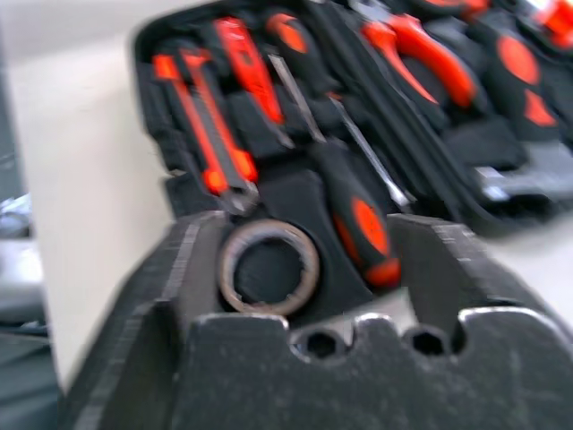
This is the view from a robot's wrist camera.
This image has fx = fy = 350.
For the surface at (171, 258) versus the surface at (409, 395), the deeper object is the surface at (171, 258).
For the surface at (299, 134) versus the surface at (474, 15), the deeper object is the surface at (474, 15).
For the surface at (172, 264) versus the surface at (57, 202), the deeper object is the surface at (57, 202).
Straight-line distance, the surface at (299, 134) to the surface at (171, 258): 158 mm.
